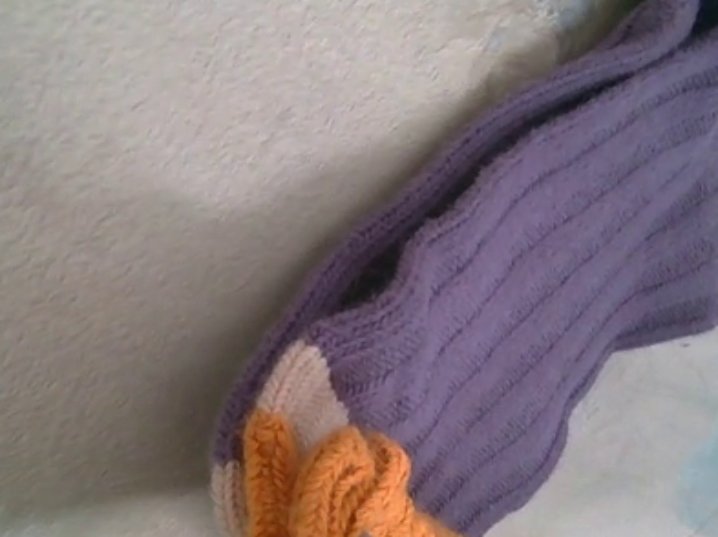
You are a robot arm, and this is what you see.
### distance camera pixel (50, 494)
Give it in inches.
Approximately 3.4 inches.

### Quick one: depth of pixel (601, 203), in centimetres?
Approximately 14.3 centimetres.

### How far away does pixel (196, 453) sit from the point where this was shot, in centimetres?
Approximately 10.3 centimetres.

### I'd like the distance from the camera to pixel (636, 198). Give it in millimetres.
Approximately 151 millimetres.

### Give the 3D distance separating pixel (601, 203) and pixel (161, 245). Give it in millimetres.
Approximately 90 millimetres.

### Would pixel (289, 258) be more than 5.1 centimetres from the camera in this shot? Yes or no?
Yes.

